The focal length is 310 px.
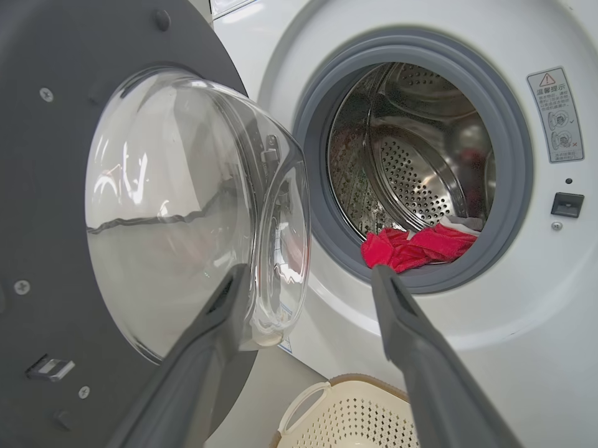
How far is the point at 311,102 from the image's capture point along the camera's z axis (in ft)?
1.506

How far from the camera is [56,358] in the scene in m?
0.163

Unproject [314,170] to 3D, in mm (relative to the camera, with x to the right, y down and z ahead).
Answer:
(25, -92, 544)

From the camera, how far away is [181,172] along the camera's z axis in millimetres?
250

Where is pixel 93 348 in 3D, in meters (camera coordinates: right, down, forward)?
(-0.130, 0.079, 0.185)

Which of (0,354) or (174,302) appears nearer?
(0,354)

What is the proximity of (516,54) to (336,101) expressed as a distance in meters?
0.257

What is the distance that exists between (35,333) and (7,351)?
0.047 feet

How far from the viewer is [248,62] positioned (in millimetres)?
504

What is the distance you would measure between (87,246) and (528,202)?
1.278 ft

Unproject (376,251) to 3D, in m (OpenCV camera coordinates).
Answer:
(0.129, 0.046, 0.509)

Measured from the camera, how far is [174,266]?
0.788ft

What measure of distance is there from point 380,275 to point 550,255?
317mm

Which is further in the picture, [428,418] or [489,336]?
[489,336]

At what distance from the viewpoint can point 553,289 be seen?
31.3 centimetres

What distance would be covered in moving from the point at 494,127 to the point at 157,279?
0.343 m

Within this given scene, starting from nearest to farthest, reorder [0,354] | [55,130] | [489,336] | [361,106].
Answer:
[0,354] < [55,130] < [489,336] < [361,106]

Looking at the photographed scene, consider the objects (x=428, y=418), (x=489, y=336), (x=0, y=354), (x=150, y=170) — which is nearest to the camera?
(x=428, y=418)

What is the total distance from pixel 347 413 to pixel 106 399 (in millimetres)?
468

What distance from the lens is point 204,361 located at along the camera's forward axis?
7.1cm

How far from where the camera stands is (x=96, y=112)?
0.200 meters

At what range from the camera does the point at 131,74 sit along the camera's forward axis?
0.230 metres

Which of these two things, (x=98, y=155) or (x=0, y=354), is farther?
(x=98, y=155)
